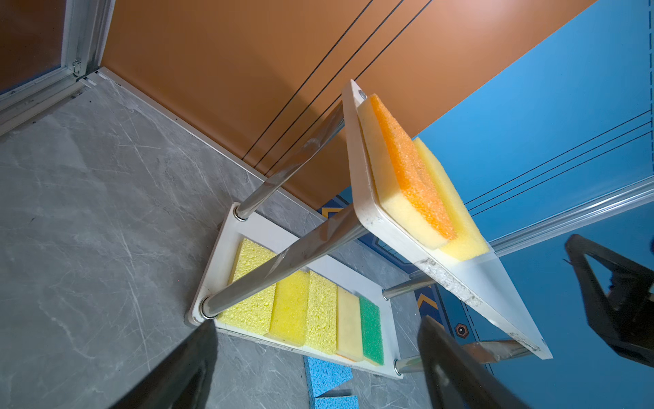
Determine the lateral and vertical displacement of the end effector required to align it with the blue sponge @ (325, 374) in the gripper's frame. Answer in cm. 1.8 centimetres right, then 39.9 centimetres down
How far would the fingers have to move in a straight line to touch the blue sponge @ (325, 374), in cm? ~44.6 centimetres
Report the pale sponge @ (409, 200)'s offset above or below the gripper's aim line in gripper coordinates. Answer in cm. 2.8 centimetres up
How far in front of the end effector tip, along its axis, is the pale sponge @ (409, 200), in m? ~0.058 metres
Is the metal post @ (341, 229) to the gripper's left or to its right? right
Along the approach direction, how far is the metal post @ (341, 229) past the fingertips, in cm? ~8.3 centimetres
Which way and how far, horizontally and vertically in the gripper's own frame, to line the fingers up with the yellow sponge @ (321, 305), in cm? 0.9 centimetres right, then 27.4 centimetres down
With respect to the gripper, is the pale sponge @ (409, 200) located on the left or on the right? right
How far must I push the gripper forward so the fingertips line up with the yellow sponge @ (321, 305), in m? ~0.244 metres
